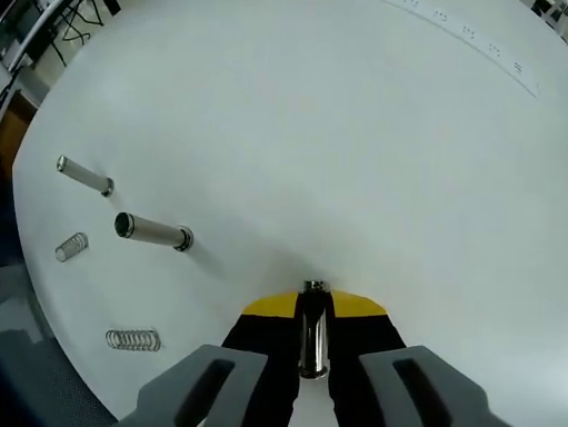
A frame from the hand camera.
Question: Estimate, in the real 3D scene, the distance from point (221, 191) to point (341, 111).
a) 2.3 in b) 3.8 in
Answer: b) 3.8 in

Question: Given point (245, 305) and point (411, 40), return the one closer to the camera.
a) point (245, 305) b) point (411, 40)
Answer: a) point (245, 305)

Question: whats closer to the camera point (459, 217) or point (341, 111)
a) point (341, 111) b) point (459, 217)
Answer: b) point (459, 217)

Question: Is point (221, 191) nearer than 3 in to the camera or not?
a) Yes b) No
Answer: b) No

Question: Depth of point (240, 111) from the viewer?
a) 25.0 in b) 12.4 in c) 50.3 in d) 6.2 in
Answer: d) 6.2 in

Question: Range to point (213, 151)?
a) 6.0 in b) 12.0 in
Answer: a) 6.0 in

